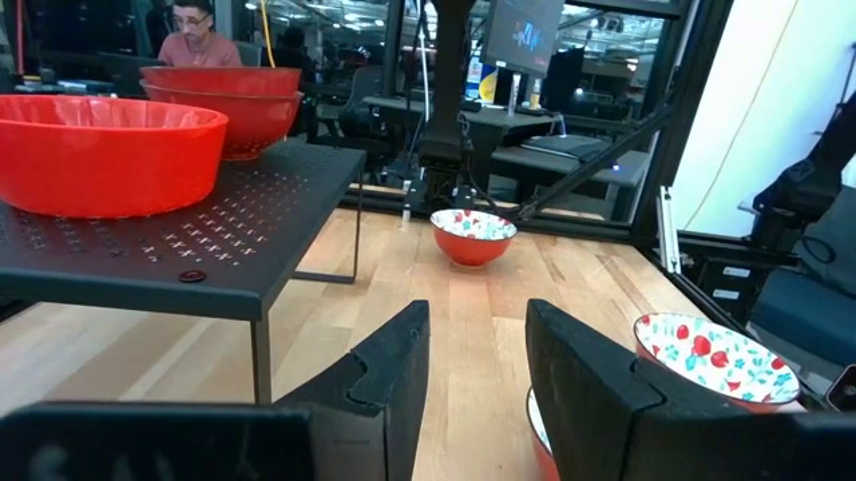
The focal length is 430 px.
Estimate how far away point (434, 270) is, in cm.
57.1
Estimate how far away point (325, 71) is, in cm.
277.6
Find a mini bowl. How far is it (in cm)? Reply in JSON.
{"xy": [459, 238], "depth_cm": 55.3}
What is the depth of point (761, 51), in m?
1.085
